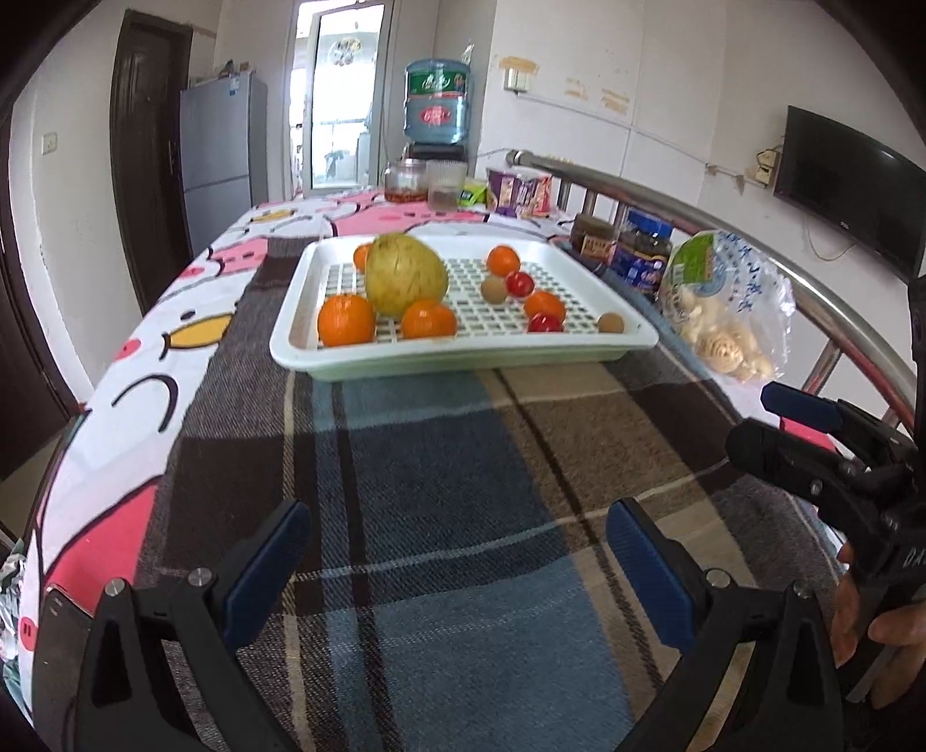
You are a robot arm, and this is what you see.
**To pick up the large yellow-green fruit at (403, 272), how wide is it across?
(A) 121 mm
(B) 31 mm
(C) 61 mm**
(C)

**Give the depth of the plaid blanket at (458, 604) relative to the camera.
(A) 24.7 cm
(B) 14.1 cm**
(B)

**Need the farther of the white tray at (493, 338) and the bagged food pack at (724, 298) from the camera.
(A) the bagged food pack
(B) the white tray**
(A)

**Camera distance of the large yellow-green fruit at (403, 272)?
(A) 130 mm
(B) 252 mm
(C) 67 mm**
(B)

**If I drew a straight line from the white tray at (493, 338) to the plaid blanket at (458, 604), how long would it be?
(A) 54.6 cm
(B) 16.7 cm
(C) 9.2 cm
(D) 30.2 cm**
(B)

